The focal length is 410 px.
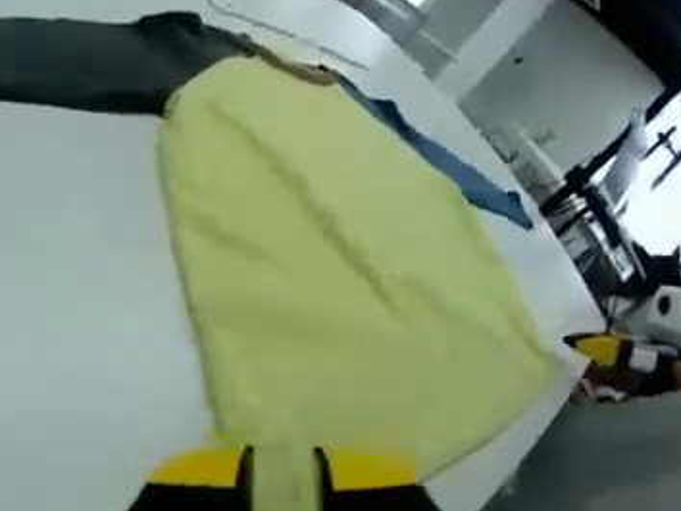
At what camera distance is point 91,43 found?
23.9cm

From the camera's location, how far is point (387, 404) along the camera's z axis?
21.1 centimetres

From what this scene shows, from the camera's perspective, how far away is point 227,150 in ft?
0.810

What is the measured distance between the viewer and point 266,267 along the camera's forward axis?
0.214 meters

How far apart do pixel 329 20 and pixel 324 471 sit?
898 mm

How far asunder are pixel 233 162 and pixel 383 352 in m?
0.148

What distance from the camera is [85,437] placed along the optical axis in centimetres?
11.0

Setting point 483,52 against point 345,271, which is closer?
point 345,271

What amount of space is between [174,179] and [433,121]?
583 mm

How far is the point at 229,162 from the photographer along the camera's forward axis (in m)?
0.243

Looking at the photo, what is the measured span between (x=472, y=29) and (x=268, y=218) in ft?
15.319

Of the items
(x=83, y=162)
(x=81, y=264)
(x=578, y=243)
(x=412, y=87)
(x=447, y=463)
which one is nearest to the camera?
(x=81, y=264)

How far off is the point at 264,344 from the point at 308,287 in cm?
5.1

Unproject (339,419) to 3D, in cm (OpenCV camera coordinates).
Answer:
(0.1, 7.9, 18.5)

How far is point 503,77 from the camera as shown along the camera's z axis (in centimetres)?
481.5

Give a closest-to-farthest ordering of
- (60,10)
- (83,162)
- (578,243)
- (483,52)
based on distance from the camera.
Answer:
(83,162) < (60,10) < (578,243) < (483,52)

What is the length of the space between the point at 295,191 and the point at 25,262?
17.8 centimetres

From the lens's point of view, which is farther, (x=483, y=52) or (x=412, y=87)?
(x=483, y=52)

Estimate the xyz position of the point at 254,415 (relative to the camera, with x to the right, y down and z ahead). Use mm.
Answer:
(-35, 68, 159)

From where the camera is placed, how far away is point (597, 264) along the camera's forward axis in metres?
2.032

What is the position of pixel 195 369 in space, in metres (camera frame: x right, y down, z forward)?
(-0.059, 0.047, 0.155)

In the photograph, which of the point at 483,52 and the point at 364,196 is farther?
the point at 483,52

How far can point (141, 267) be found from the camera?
16.6 cm
